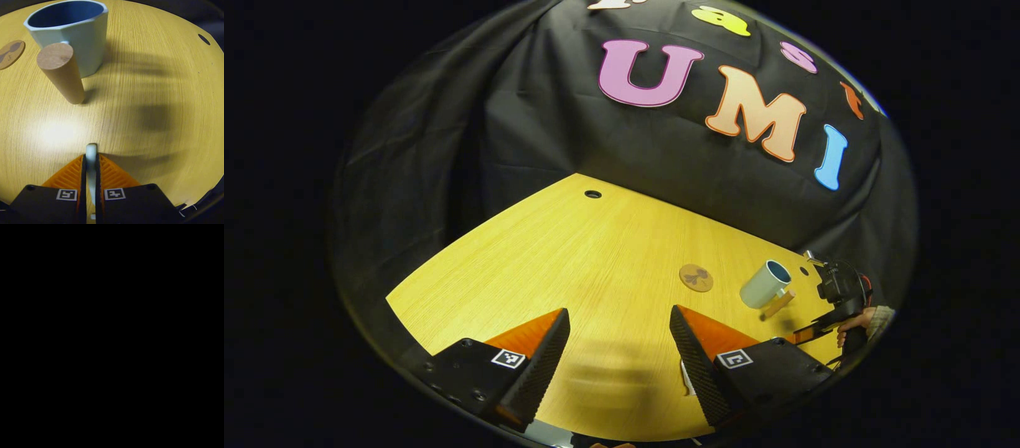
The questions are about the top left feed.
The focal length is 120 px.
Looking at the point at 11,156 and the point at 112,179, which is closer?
the point at 112,179

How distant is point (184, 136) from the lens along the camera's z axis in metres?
0.15

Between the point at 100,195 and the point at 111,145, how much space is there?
0.07 metres

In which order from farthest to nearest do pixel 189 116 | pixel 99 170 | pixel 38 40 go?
pixel 189 116, pixel 99 170, pixel 38 40

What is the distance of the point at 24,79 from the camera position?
134 millimetres

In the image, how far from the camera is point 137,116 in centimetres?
14.7

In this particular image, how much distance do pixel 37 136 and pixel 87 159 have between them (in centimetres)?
7.2

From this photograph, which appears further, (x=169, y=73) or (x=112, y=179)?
(x=169, y=73)

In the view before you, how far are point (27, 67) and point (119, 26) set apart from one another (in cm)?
18.7

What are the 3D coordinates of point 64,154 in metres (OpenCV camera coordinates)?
(-0.056, 0.061, 0.128)

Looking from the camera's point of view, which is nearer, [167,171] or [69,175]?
[69,175]

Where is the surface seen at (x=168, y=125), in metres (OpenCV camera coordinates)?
(0.079, 0.021, 0.150)

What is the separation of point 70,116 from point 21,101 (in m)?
0.08

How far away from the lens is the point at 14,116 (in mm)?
124

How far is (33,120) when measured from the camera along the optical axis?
0.13 meters

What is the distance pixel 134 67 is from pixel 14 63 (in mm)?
199

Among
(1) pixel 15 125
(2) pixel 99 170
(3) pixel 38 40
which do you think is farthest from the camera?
(1) pixel 15 125

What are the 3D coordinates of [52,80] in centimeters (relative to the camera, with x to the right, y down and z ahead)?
(-3.8, -2.3, 6.6)

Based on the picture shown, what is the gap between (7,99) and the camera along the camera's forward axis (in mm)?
126

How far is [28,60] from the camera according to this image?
0.14m

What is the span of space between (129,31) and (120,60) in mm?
89

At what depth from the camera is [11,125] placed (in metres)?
0.12

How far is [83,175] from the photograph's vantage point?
9.2cm
